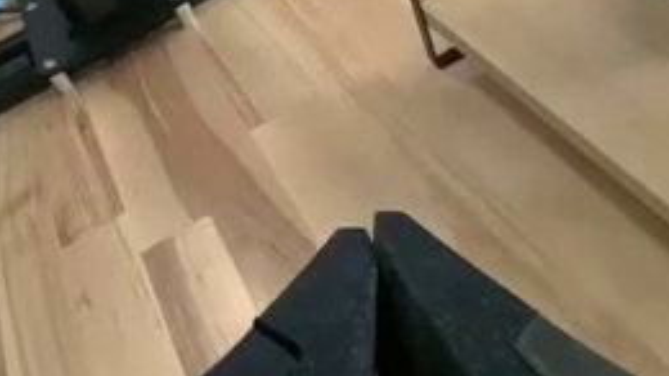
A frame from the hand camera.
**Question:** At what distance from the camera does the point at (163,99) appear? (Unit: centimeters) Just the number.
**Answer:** 57.1

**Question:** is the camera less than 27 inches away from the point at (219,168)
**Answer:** Yes

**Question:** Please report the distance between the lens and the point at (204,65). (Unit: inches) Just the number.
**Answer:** 22.9

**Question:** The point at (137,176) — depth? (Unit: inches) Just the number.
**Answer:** 20.5

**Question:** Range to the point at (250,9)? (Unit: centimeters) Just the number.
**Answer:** 61.5

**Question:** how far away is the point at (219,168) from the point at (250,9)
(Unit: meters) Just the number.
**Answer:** 0.166

